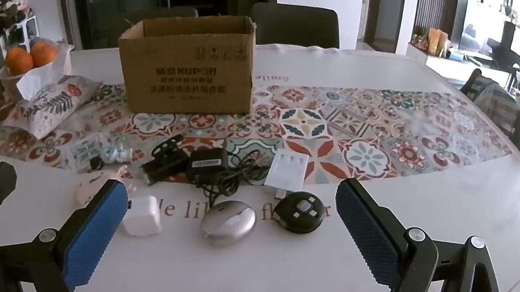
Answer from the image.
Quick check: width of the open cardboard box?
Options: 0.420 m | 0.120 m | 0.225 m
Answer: 0.225 m
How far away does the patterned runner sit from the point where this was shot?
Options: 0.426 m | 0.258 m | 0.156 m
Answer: 0.426 m
